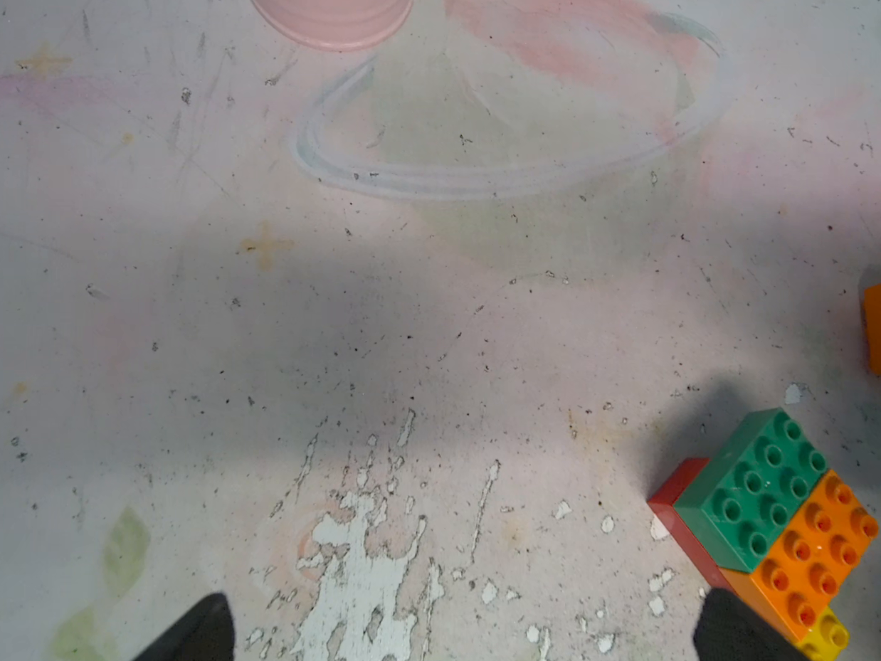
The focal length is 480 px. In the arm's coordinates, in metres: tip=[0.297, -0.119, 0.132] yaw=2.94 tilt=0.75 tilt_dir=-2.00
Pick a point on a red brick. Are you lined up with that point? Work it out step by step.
Red brick: pixel (677, 511)
Going straight down, the gripper lands at: (409, 523)
Offset right in the picture ≈ 0.118 m
Offset up in the picture ≈ 0.004 m
Picture right, in the arm's axes = (cos(yaw), sin(yaw)) = (cos(2.94), sin(2.94)) = (-0.980, 0.200)
Picture up, in the arm's axes = (-sin(yaw), cos(yaw)) = (-0.200, -0.980)
Move = offset right × picture right + offset up × picture up = 0.118 × (-0.980, 0.200) + 0.004 × (-0.200, -0.980) = (-0.116, 0.020) m
New position = tip + move = (0.297, -0.119) + (-0.116, 0.020) = (0.181, -0.099) m
Length of the move = √((-0.116)² + 0.020²) = 0.118 m
Lined up (within 0.02 m)? 0.118 ≥ 0.02, so no
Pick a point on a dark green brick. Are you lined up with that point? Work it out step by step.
Dark green brick: pixel (752, 490)
Going straight down, the gripper lands at: (409, 523)
Offset right in the picture ≈ 0.141 m
Offset up in the picture ≈ 0.014 m
Picture right, in the arm's axes = (cos(yaw), sin(yaw)) = (cos(2.94), sin(2.94)) = (-0.980, 0.200)
Picture up, in the arm's axes = (-sin(yaw), cos(yaw)) = (-0.200, -0.980)
Move = offset right × picture right + offset up × picture up = 0.141 × (-0.980, 0.200) + 0.014 × (-0.200, -0.980) = (-0.141, 0.014) m
New position = tip + move = (0.297, -0.119) + (-0.141, 0.014) = (0.156, -0.105) m
Length of the move = √((-0.141)² + 0.014²) = 0.142 m
Lined up (within 0.02 m)? 0.142 ≥ 0.02, so no
